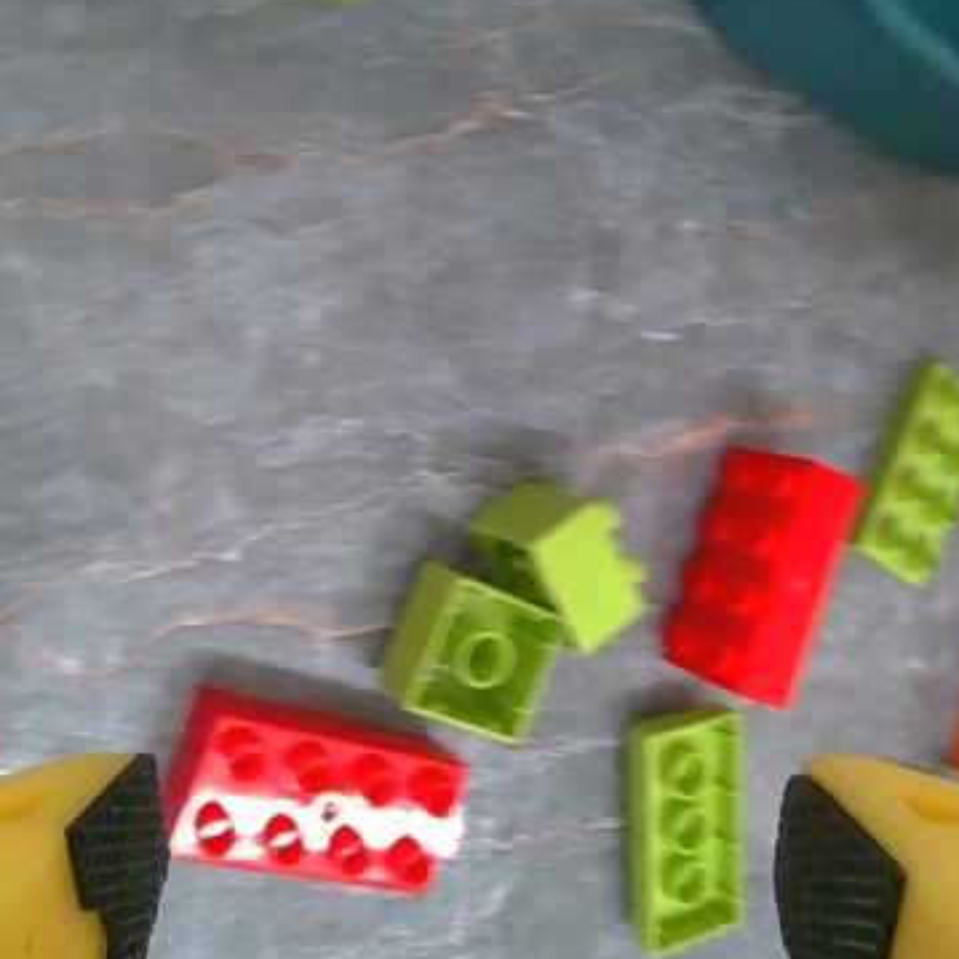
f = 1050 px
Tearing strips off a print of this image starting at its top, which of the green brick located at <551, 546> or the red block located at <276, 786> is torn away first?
The green brick
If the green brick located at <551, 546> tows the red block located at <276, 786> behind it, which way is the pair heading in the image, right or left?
Right
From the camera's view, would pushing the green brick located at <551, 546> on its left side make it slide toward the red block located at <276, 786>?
No
